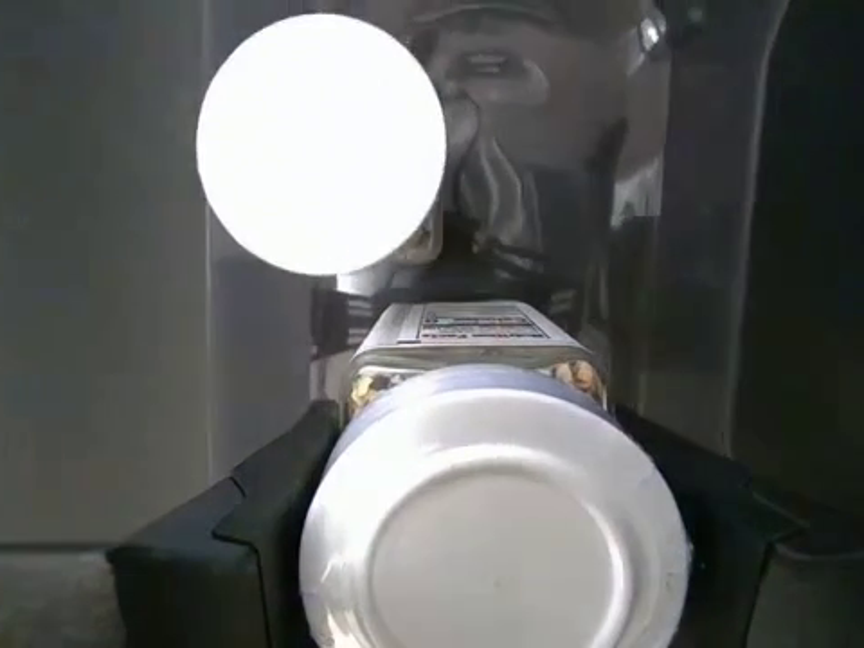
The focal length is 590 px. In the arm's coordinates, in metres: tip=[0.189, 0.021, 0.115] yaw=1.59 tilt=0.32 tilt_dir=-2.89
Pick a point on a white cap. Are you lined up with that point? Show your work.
White cap: pixel (488, 531)
Going straight down, the gripper lands at: (465, 432)
Error right in the image ≈ 0.002 m
Error up in the image ≈ -0.002 m
Image right, in the arm's axes = (cos(yaw), sin(yaw)) = (cos(1.59), sin(1.59)) = (-0.019, 1.000)
Image up, in the arm's axes = (-sin(yaw), cos(yaw)) = (-1.000, -0.019)
Move = error right × image right + error up × image up = 0.002 × (-0.019, 1.000) + (-0.002) × (-1.000, -0.019) = (0.002, 0.002) m
Goal = tip + move = (0.189, 0.021) + (0.002, 0.002) = (0.191, 0.023) m
Length of the move = √(0.002² + 0.002²) = 0.003 m
Lined up (within 0.02 m)? 0.003 < 0.02, so yes
